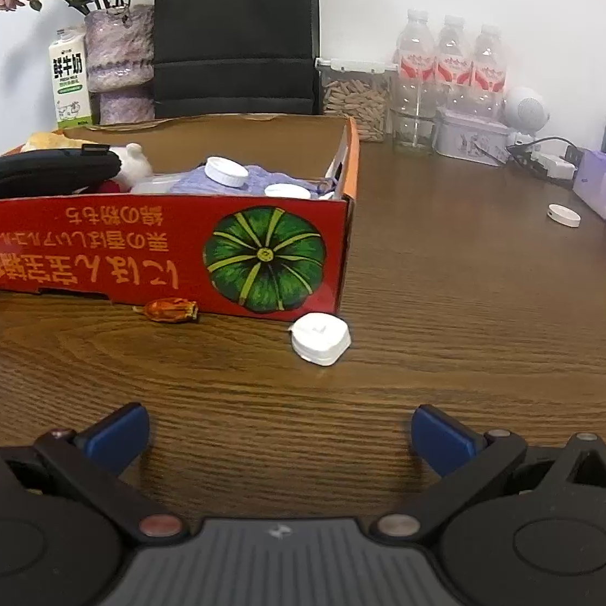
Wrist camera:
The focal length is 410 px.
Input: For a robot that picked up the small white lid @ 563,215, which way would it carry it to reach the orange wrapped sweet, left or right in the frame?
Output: Left.
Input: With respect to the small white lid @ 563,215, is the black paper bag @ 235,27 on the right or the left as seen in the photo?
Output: Left.
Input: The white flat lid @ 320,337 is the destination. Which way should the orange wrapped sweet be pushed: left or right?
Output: Right.
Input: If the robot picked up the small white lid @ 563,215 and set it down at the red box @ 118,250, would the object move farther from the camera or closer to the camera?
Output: Closer.
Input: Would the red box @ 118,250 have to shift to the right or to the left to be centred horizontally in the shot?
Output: Right.
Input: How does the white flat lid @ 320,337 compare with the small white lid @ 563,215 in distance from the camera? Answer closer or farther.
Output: Closer.
